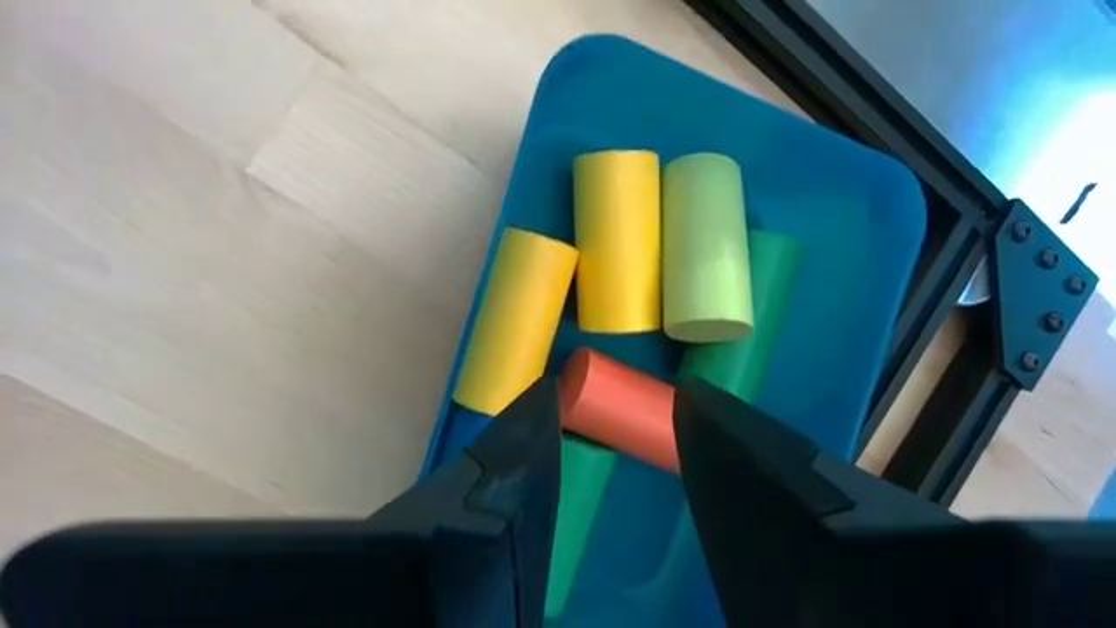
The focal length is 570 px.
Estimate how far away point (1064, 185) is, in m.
0.275
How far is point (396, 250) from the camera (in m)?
0.201
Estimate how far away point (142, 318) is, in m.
0.184
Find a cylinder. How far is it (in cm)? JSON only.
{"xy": [618, 218], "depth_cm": 19.1}
